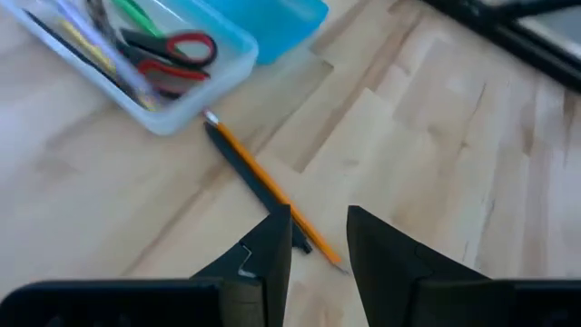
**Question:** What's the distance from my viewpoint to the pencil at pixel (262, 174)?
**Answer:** 26.2 cm.

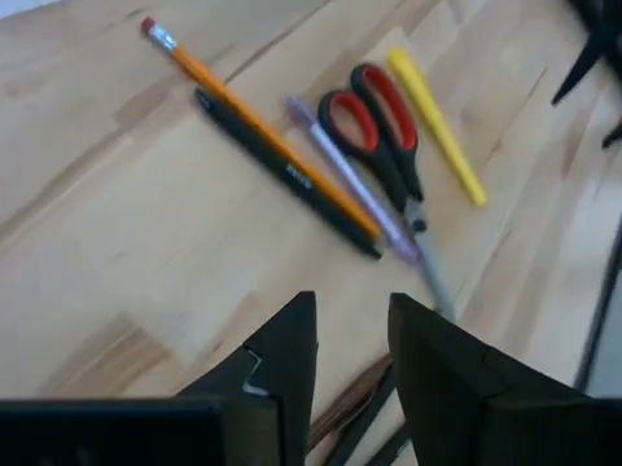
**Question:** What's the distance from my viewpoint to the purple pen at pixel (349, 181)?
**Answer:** 27.6 cm.

